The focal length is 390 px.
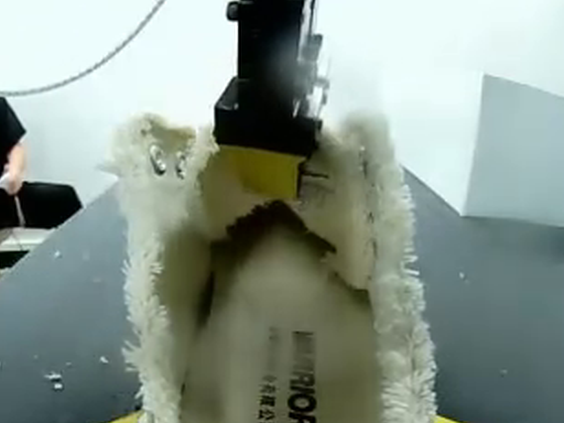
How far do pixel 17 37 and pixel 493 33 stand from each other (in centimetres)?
197.3

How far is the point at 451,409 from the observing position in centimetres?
12.9

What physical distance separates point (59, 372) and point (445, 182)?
38.6 cm

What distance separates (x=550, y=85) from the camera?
1307mm

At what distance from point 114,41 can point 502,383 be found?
170.0 centimetres

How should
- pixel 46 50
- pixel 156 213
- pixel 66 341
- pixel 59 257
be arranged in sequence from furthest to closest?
pixel 46 50 → pixel 59 257 → pixel 66 341 → pixel 156 213

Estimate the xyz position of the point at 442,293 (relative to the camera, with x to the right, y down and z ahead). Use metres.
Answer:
(0.096, 0.046, 0.214)

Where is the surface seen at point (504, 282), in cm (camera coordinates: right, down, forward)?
(15.0, 4.2, 22.8)

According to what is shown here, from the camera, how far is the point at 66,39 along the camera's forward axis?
137.3cm

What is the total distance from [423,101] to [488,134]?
14.9 cm

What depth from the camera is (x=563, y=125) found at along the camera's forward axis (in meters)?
0.309

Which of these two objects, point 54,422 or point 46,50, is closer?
point 54,422

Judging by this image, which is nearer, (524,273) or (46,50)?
(524,273)

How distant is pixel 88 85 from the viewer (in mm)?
1474

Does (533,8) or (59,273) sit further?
(533,8)

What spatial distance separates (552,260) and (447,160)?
0.525 feet

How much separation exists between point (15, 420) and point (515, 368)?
0.224 m

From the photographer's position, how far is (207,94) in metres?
1.512

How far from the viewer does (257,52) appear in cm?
9.7

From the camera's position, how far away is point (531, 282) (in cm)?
22.9

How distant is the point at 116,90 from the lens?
1.499m

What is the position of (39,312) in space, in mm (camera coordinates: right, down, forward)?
(-138, 50, 183)

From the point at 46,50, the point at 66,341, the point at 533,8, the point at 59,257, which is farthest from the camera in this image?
the point at 46,50
